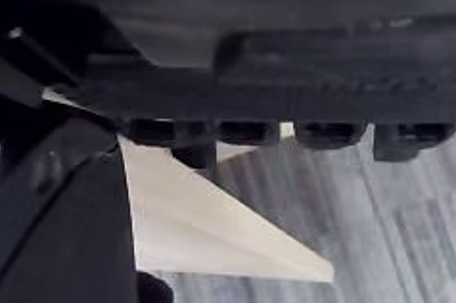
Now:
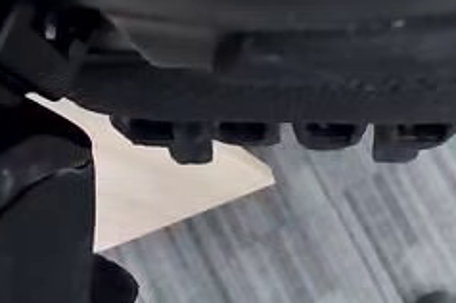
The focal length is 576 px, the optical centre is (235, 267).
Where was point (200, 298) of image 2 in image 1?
[223, 292]
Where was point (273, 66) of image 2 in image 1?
on the gripper
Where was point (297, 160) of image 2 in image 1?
[352, 169]
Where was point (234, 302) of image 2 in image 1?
out of view
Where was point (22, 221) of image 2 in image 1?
on the gripper
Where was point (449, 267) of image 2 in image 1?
out of view
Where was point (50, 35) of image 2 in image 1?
on the gripper
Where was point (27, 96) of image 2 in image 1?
on the gripper
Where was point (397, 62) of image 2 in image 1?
on the gripper
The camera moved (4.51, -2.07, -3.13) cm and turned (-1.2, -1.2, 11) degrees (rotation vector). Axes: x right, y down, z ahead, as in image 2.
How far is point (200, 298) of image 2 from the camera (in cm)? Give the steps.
Match in image 1: (223, 292)
Lens distortion: small
Without the rotation = (223, 292) rotated by (1.2, 1.2, -11) degrees = (239, 281)
Shift in x = 239 - 200 = 39 px
Pixels from centre = 239 - 235 = 4 px
Depth = (focal length * move right - pixels from centre * move ahead) / shift = (576 * 4.51 - 4 * (-3.13)) / 39 = (2597.76 - (-12.52)) / 39 = 2610.28 / 39 = 66.9 cm
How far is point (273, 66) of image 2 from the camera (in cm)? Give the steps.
Match in image 1: it moves with the camera, so can't triangulate
Depth ~ 6.3 cm
